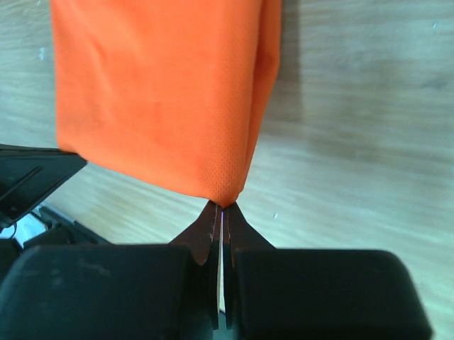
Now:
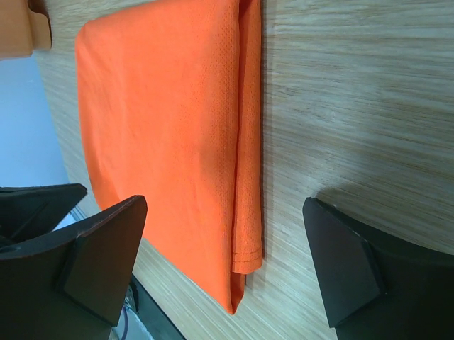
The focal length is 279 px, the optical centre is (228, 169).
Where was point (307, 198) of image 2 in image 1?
moved
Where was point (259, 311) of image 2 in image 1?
hidden
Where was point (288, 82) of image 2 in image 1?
out of view
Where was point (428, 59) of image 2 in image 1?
out of view
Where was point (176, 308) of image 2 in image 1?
[143, 238]
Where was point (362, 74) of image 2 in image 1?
out of view
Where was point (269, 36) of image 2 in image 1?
out of view
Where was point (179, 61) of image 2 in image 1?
out of view
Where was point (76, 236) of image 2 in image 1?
on the gripper
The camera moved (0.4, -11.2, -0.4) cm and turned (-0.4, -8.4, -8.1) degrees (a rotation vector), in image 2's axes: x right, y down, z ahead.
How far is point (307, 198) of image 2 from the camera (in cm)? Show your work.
Match in image 1: it moved, so can't triangulate
Depth: about 14.6 cm
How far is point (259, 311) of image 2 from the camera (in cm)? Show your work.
Match in image 1: hidden, so can't triangulate
Depth: about 22.0 cm
